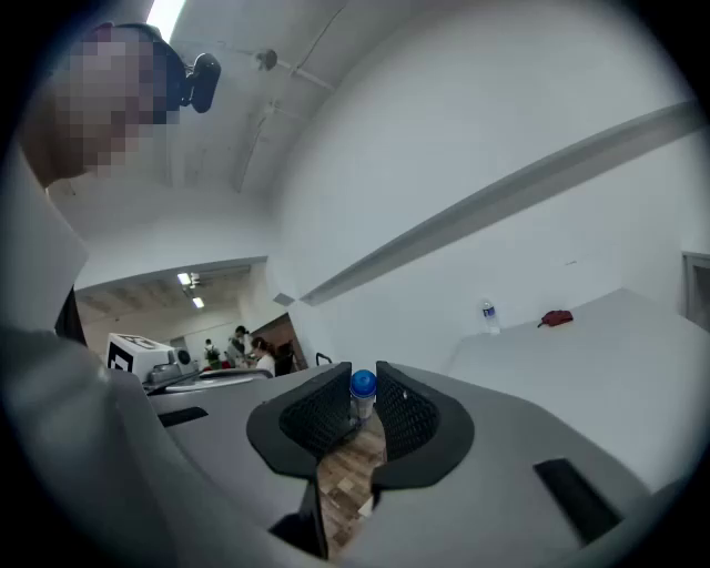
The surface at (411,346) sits 105.6 centimetres from the camera.
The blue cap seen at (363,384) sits 10.1 centimetres from the camera.
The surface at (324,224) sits 122.4 centimetres from the camera.
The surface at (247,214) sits 172.0 centimetres from the camera.
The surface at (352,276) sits 130.3 centimetres from the camera.
